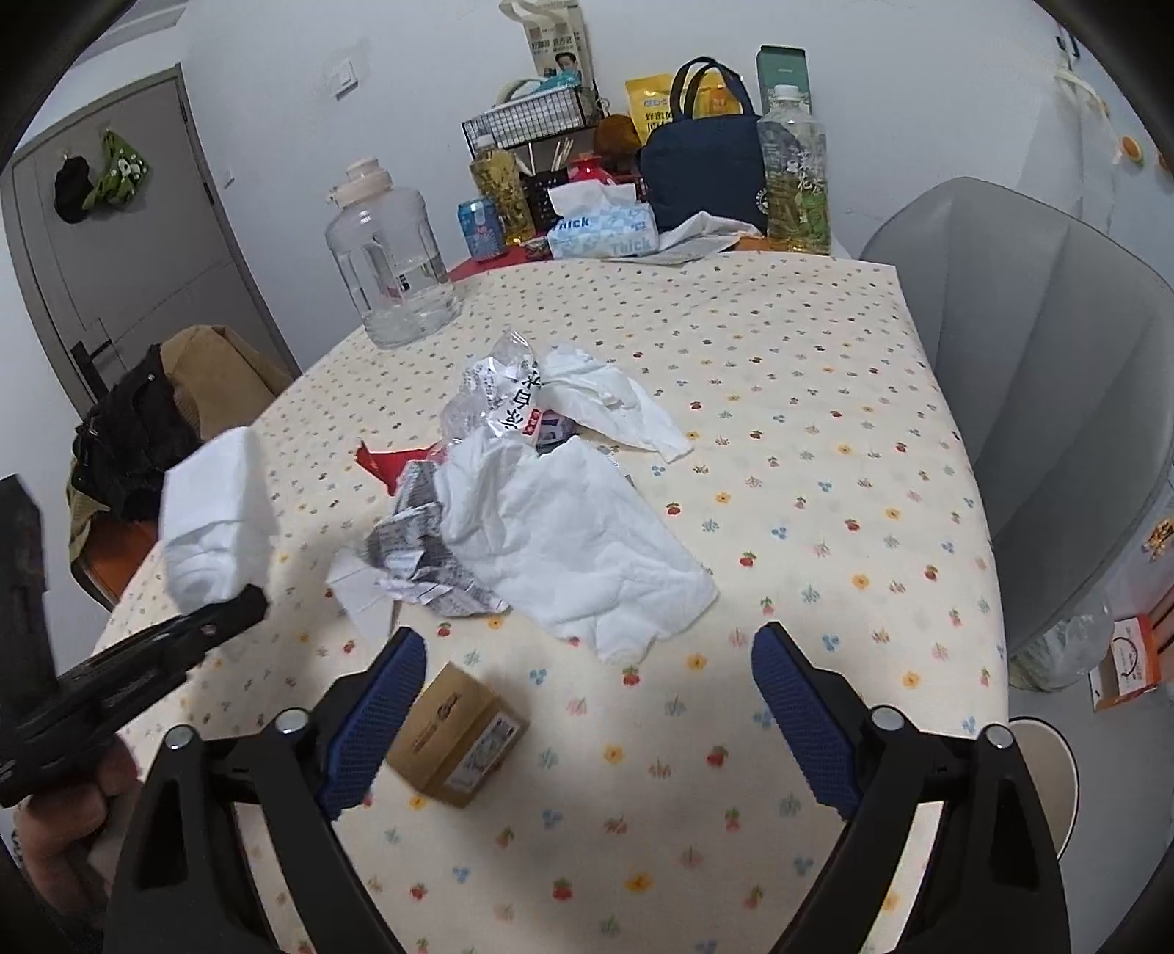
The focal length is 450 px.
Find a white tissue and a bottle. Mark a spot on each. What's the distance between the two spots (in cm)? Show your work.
White tissue: at (552, 531), depth ≈ 17.9 cm
Bottle: at (381, 240), depth ≈ 38.7 cm
Gap across the image ≈ 35.8 cm
Depth gap = 38.7 − 17.9 = 20.8 cm
Total distance = √(gap across the image² + depth gap²) = √(35.8² + 20.8²) = 41.4 cm
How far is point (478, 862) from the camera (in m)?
0.122
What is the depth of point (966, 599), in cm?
14.7
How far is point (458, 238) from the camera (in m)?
0.995
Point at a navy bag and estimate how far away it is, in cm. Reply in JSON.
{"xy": [695, 164], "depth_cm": 48.0}
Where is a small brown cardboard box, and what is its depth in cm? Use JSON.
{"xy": [458, 730], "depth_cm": 13.2}
